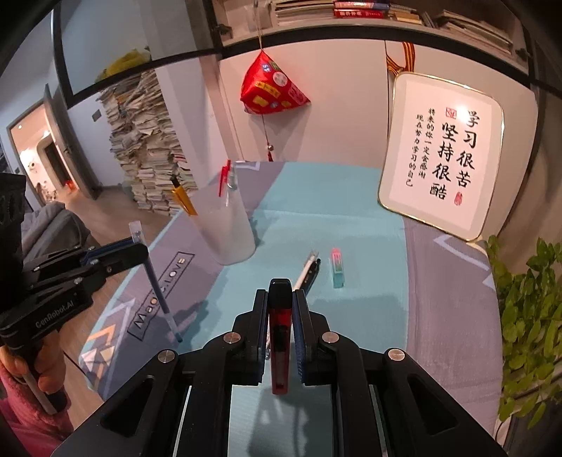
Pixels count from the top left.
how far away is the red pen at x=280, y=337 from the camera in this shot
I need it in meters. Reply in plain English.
0.118 m, roughly.

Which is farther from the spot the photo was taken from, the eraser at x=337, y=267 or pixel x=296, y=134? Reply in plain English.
Pixel x=296, y=134 is further.

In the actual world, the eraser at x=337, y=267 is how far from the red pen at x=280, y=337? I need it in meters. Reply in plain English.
My estimate is 0.152 m.

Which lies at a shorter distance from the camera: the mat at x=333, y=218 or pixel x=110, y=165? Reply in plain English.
I'd say the mat at x=333, y=218.

